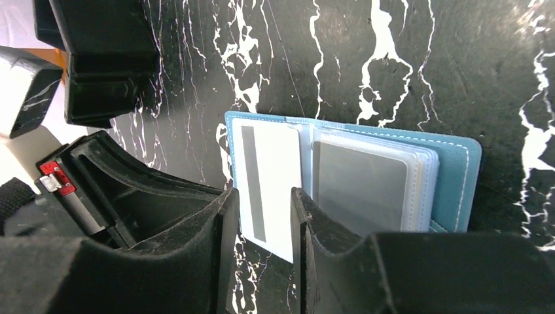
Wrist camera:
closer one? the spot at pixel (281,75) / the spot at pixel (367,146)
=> the spot at pixel (367,146)
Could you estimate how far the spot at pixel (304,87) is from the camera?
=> ~16.4 cm
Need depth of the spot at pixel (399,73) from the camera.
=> ~12.4 cm
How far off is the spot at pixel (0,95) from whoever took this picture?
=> ~14.7 cm
